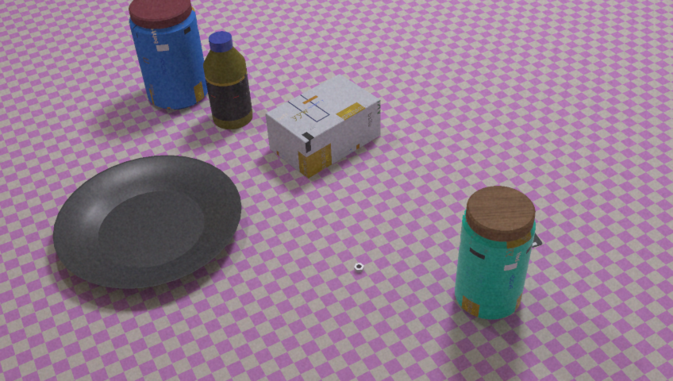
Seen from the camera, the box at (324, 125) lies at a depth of 37.9 inches.
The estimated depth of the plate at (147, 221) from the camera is 36.6 inches.
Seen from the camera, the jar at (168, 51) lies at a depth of 40.4 inches.
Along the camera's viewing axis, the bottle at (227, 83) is 39.7 inches out.
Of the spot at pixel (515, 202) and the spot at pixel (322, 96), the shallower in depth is the spot at pixel (515, 202).
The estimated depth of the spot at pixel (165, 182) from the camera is 38.3 inches.
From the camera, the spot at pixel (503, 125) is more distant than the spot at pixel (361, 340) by 9.7 inches.
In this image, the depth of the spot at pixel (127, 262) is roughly 34.8 inches.
